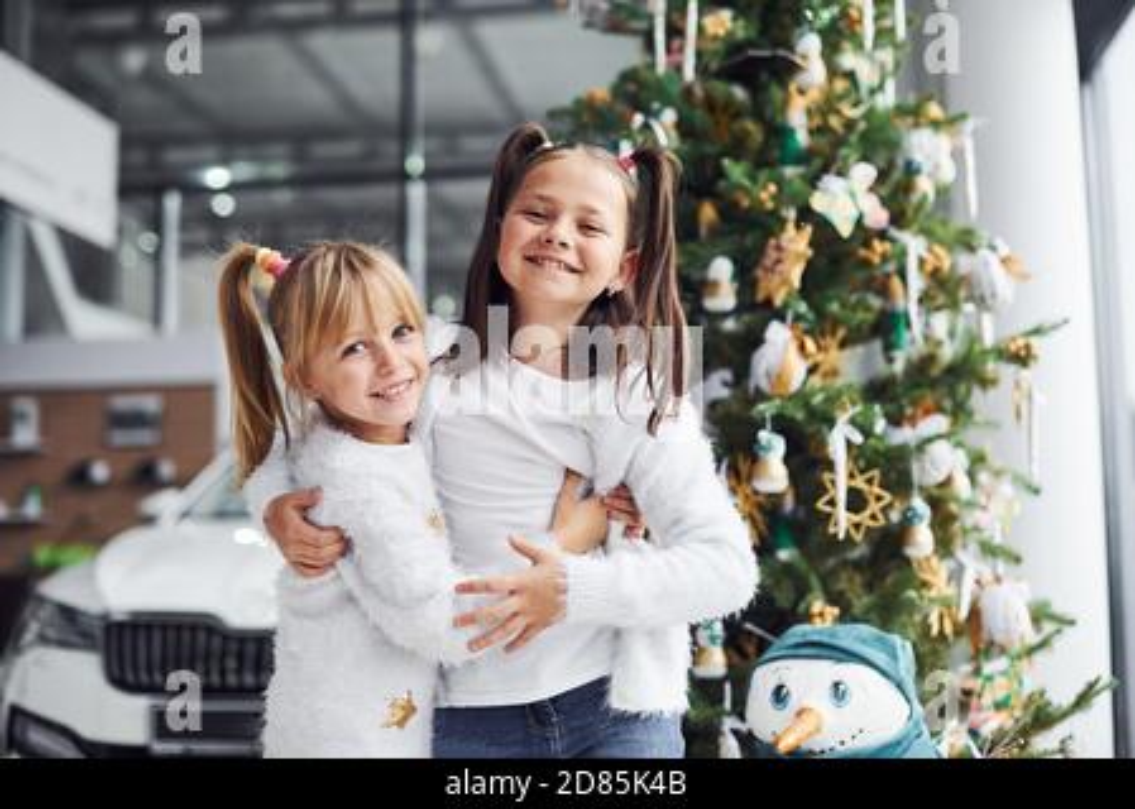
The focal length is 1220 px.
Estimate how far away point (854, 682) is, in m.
1.42
